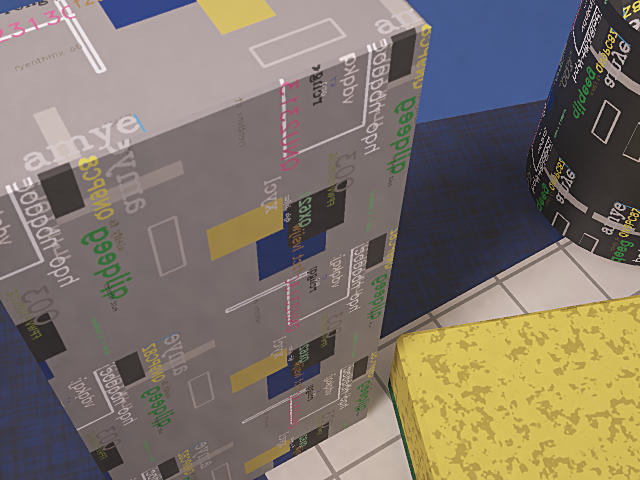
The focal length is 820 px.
Q: Now find how far pixel [546, 76] is from pixel [531, 339]. I need it in metres.
A: Looks like 1.290 m.
Q: Which one is farther, camera-wise: pixel [102, 64] or pixel [531, 339]?
A: Farther: pixel [531, 339]
Q: Depth estimate for pixel [607, 95], please. I need it in metres.
A: 0.277 m.
Q: distance camera pixel [546, 76]
I need it in metres.
A: I'd estimate 1.476 m.
